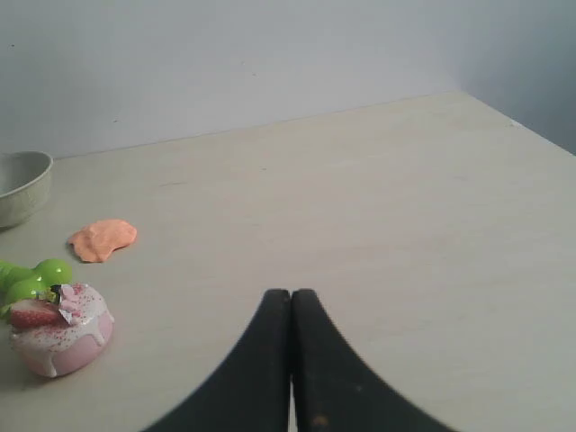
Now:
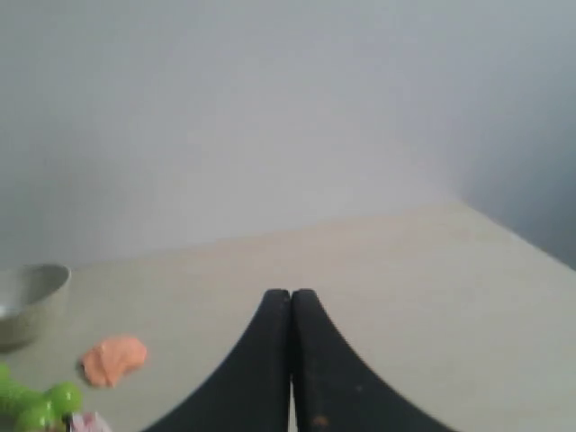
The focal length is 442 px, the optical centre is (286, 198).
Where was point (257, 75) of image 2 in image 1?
out of view
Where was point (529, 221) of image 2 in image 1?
[527, 107]
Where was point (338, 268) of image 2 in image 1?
[329, 153]
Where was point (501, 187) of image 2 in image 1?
[503, 70]
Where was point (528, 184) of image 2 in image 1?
[531, 66]
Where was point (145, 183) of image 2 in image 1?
[122, 63]
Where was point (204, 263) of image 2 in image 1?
[191, 150]
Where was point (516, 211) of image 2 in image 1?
[515, 96]
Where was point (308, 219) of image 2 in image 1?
[298, 105]
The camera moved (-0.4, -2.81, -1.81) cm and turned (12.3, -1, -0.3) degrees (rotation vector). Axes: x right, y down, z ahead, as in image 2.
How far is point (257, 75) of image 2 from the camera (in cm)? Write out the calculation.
Same point in image 1: out of view, so can't triangulate
Depth by eye ≈ 63.3 cm
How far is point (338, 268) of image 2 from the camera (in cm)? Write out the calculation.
Same point in image 1: (329, 153)
Lens distortion: small
With the camera's turn undone = (329, 153) rotated by (-12.3, 1, 0.3) degrees = (337, 249)
Disparity in y = 249 - 268 = -19 px
Pixels from centre = 249 - 198 = 51 px
Depth = (focal length · move down - pixels from centre · move ahead) / disparity = (442 · (-2.81) - 51 · (-1.81)) / (-19) = (-1242.02 - (-92.31)) / (-19) = -1149.71 / (-19) = 60.5 cm
